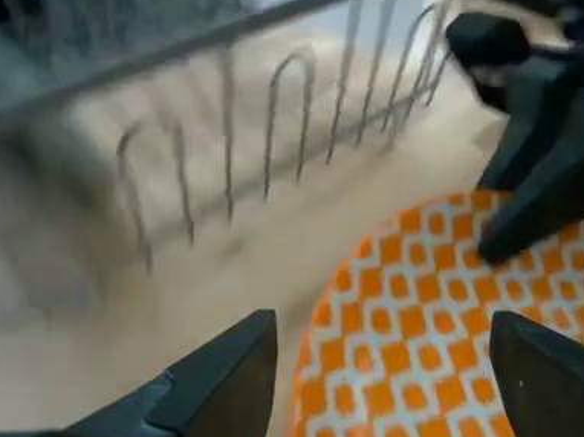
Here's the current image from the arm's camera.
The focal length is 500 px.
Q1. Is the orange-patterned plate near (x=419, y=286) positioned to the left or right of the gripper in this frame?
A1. right

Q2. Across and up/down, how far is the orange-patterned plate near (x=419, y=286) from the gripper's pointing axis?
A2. 0.020 meters to the right / 0.025 meters down

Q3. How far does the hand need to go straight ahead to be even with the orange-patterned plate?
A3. approximately 0.078 meters

